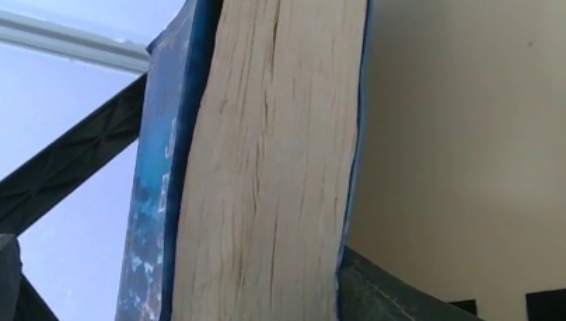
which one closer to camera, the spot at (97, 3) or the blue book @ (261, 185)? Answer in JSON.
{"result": "blue book @ (261, 185)"}
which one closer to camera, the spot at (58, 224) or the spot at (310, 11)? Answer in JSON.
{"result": "spot at (310, 11)"}
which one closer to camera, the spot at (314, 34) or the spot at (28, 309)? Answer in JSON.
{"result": "spot at (314, 34)"}
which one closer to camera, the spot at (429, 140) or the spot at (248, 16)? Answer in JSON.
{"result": "spot at (248, 16)"}
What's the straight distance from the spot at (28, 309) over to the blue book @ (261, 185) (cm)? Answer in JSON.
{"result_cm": 17.0}
